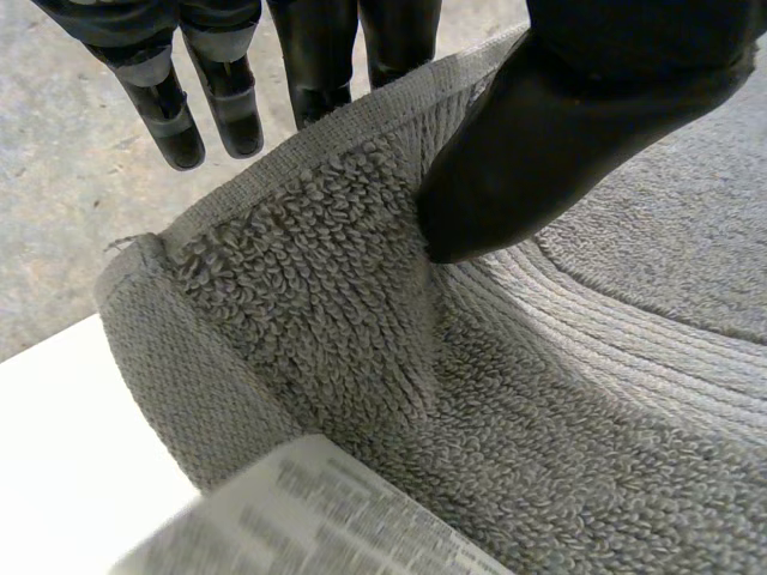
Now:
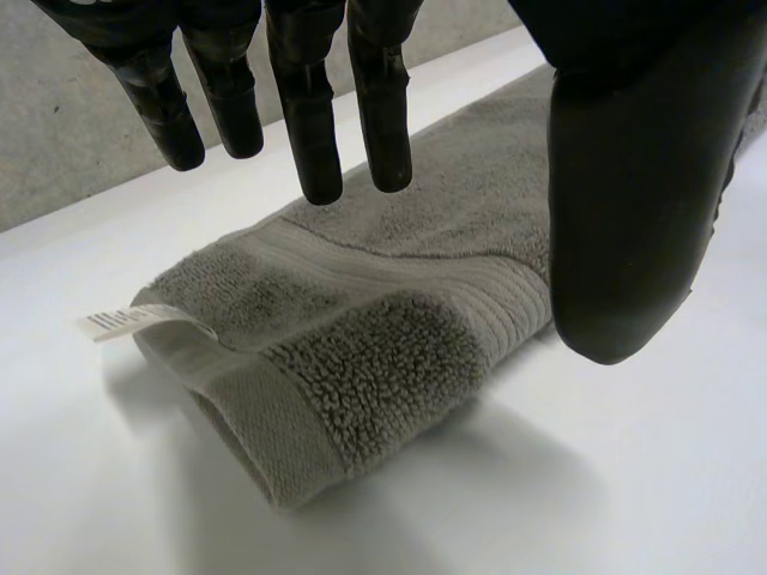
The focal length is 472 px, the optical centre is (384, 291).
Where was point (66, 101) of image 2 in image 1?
[106, 194]
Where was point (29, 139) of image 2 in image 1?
[67, 238]
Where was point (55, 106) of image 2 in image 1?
[95, 200]
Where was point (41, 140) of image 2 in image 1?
[80, 238]
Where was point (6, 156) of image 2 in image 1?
[43, 259]
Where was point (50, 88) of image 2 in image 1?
[90, 181]
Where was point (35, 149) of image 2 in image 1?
[74, 248]
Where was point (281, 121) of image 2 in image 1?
hidden
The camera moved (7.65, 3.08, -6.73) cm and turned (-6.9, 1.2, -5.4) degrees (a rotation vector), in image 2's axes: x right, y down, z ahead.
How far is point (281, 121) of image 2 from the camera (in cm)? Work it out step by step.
Same point in image 1: hidden, so can't triangulate
Depth ≈ 66.5 cm
